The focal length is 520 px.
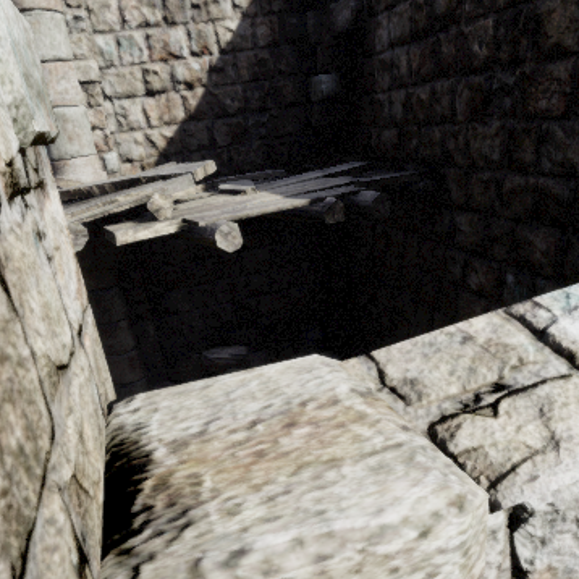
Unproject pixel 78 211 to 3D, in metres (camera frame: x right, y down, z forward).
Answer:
(-2.13, -0.74, 5.47)

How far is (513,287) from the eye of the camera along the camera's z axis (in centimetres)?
559

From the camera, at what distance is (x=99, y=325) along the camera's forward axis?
31.3ft

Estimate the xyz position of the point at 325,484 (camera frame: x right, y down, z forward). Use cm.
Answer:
(7, 39, 98)

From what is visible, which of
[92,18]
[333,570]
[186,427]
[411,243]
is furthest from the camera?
[92,18]

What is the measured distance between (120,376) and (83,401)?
9.17 m

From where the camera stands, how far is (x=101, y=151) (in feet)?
29.8

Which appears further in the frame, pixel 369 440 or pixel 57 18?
pixel 57 18

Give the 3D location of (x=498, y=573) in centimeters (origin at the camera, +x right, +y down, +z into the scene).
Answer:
(48, 65, 108)

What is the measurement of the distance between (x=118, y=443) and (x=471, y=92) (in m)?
5.81

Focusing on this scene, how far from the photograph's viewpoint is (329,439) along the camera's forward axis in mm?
1130

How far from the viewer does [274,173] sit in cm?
834

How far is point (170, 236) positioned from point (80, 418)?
919 cm

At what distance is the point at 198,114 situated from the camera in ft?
31.6

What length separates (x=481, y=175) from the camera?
19.4 ft

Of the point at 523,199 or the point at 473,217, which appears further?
the point at 473,217

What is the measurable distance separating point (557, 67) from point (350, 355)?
6.68m

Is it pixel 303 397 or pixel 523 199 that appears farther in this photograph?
pixel 523 199

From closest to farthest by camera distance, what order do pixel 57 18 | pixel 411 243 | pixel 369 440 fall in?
1. pixel 369 440
2. pixel 411 243
3. pixel 57 18

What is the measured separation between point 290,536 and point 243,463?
25 cm

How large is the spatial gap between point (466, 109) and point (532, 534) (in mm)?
5727

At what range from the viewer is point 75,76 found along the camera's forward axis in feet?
28.4

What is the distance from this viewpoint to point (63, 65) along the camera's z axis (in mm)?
8484
